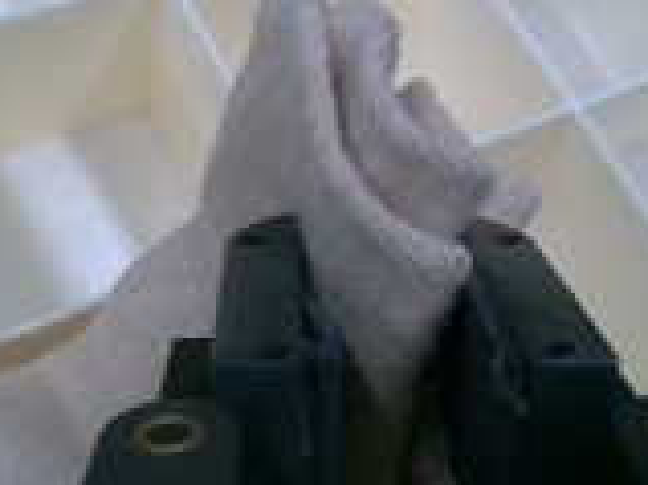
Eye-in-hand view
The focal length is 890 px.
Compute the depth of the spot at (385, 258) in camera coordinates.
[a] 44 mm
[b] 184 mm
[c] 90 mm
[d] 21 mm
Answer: [c]
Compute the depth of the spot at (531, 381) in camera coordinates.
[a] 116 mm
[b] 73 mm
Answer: [b]
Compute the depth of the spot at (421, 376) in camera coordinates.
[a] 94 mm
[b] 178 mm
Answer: [a]
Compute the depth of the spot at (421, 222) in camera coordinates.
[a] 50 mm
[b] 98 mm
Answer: [b]
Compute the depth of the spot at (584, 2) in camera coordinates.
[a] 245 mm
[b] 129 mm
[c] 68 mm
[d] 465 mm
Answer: [a]
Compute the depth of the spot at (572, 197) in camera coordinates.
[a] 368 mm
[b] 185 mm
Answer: [b]
